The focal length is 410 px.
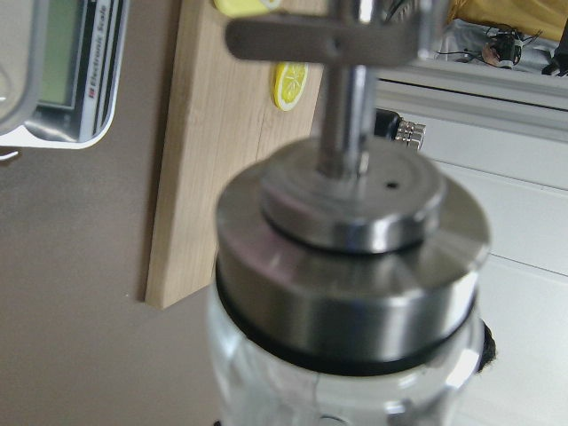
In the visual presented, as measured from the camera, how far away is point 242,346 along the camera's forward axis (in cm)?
20.8

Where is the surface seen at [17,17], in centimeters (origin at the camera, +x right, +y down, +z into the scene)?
(-8.9, -6.5, 13.6)

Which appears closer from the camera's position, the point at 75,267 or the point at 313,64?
the point at 313,64

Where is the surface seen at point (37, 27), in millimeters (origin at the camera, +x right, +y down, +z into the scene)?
(-87, -65, 143)

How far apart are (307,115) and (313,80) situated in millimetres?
38

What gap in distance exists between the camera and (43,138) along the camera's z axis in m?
0.17

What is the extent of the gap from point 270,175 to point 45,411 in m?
0.20

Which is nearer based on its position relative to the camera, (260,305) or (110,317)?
(260,305)

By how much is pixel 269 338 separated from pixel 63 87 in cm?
14.3

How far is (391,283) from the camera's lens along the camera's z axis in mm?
180

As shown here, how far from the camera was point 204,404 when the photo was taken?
464 millimetres

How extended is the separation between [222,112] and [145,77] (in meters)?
0.07

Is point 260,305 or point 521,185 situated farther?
point 521,185

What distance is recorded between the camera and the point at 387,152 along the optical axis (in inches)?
9.66

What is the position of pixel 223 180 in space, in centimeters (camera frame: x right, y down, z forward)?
(-5.0, -2.5, 32.9)

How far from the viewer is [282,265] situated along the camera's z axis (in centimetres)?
18.1

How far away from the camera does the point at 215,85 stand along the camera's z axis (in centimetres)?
28.4

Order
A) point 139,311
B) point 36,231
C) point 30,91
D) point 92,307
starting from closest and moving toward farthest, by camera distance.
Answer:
point 30,91, point 36,231, point 92,307, point 139,311

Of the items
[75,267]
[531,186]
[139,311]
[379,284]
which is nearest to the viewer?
[379,284]

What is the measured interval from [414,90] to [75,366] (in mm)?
421

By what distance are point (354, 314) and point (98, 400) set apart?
21.9 cm

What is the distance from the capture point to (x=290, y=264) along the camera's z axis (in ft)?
0.59

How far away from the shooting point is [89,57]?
0.602 ft
